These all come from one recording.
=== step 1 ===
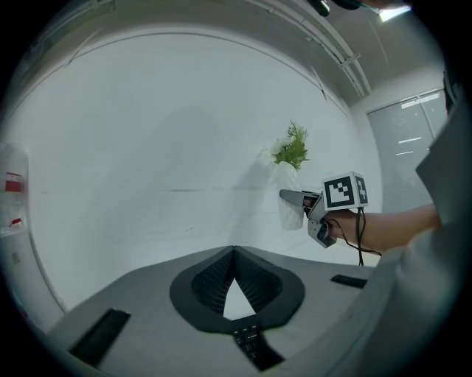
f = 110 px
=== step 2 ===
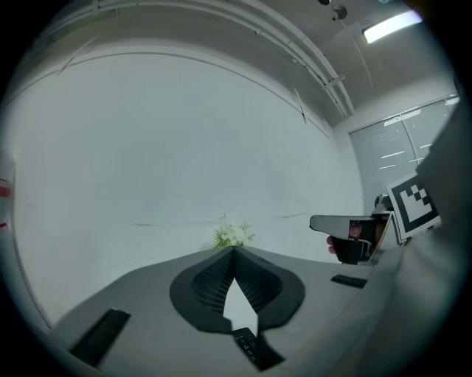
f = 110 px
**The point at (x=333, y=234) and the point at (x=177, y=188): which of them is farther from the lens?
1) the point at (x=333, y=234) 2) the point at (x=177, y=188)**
2) the point at (x=177, y=188)

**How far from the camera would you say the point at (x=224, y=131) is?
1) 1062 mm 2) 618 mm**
2) 618 mm

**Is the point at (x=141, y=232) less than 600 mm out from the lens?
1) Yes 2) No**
1) Yes

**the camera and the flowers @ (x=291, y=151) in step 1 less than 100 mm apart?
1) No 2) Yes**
1) No

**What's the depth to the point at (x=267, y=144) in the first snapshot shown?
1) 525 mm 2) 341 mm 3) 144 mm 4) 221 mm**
1) 525 mm

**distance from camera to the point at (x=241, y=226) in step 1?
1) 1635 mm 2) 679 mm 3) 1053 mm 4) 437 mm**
4) 437 mm

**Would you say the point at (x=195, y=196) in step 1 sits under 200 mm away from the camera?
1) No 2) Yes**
1) No

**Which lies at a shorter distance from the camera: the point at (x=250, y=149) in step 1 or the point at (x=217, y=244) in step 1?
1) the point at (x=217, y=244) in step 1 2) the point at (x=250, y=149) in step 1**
1) the point at (x=217, y=244) in step 1

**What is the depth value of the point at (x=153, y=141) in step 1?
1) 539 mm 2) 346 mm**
2) 346 mm

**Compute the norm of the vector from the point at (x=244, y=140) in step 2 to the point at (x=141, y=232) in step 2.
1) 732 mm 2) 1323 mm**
1) 732 mm

